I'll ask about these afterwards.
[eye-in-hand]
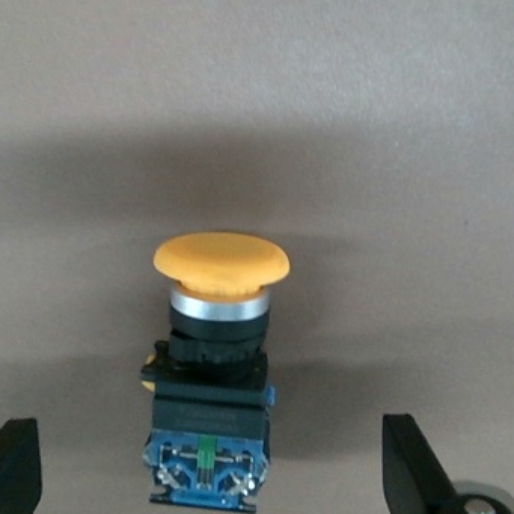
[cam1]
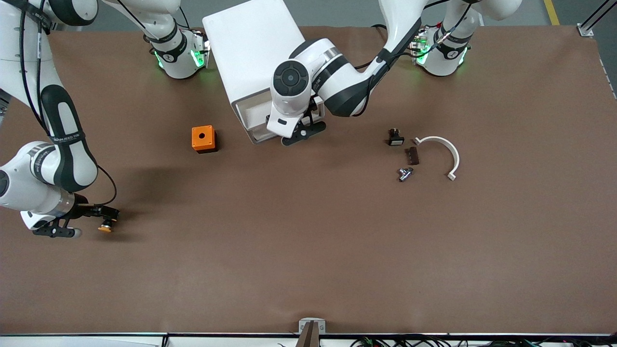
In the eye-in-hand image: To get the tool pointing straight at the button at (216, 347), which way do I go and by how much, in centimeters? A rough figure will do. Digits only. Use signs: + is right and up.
+0, +2
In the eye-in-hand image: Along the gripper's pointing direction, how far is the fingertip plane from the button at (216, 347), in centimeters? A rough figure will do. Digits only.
1
